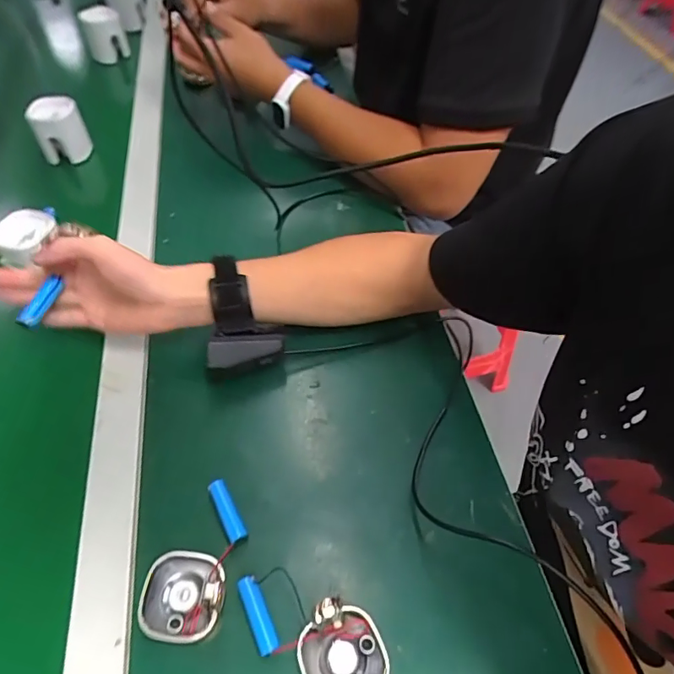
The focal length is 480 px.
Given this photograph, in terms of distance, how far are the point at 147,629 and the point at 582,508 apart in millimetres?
290

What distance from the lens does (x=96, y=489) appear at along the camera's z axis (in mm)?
379

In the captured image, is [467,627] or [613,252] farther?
[467,627]

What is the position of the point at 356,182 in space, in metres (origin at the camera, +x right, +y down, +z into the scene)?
(0.023, -0.187, 0.588)

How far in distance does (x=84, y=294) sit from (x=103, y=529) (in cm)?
20.4

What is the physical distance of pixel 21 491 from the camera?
0.57m

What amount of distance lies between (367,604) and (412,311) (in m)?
0.26

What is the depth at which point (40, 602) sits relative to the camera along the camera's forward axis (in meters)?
0.55

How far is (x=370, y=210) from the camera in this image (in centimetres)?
59.0

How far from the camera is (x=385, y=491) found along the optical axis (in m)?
0.39

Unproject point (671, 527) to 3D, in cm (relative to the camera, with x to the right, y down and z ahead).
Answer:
(16.8, 9.6, 24.3)

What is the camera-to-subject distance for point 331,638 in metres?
0.32

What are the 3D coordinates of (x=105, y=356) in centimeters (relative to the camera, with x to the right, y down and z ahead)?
(-22.7, 2.0, 46.7)

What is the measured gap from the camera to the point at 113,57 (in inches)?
34.03

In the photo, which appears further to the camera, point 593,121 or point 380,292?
point 593,121

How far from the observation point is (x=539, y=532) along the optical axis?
40.9 cm

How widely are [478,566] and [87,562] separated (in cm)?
29.2

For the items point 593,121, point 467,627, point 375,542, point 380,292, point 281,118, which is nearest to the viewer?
point 467,627

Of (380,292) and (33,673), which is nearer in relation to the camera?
(380,292)

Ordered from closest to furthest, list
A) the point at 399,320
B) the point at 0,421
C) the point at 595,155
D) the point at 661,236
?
the point at 661,236
the point at 595,155
the point at 399,320
the point at 0,421

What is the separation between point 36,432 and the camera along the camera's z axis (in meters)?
0.58

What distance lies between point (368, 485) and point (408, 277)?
18.4 cm

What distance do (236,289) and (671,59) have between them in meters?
2.41
